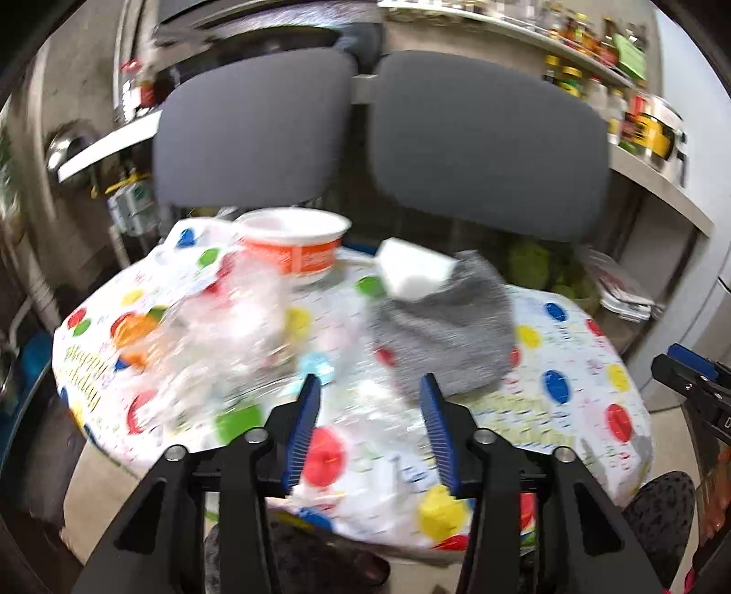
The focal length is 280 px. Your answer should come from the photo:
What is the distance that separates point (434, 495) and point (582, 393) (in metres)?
0.203

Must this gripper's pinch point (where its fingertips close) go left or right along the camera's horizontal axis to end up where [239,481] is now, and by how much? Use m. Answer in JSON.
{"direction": "left", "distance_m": 0.033}

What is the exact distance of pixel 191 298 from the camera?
8.96 inches

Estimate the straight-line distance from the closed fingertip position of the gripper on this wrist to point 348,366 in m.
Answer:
0.124

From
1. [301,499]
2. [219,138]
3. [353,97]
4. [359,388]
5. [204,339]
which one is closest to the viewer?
[301,499]

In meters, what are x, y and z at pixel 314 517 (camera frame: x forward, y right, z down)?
(0.167, -0.041, 0.153)

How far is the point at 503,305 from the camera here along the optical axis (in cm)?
25.7

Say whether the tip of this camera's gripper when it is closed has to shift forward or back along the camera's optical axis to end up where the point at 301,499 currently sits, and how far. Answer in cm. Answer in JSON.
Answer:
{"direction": "forward", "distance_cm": 4.0}

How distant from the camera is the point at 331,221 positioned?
0.378 m

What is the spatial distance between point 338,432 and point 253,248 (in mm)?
224

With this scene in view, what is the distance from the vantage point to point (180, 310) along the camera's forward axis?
0.214 meters

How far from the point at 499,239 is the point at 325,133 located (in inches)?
26.87

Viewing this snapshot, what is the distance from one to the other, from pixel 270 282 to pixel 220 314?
0.055m

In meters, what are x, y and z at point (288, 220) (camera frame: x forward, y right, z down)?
(0.385, -0.116, -0.133)

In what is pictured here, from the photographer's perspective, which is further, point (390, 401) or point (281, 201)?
point (281, 201)

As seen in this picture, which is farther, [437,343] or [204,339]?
[437,343]

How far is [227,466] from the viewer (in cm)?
6.2

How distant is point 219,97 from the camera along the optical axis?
0.320 m

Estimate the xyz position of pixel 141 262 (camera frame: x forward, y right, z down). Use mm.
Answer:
(400, -430, -94)

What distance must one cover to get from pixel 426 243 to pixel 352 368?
0.833m

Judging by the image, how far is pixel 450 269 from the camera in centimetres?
24.9

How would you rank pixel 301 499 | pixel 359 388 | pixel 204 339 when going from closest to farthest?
pixel 301 499 → pixel 204 339 → pixel 359 388

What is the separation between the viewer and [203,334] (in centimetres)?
20.5

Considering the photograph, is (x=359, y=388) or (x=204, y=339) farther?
(x=359, y=388)

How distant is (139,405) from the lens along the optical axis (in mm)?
164

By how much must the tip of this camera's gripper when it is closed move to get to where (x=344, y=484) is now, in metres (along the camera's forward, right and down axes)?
(0.044, -0.017, 0.089)

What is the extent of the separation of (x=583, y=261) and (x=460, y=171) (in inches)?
25.15
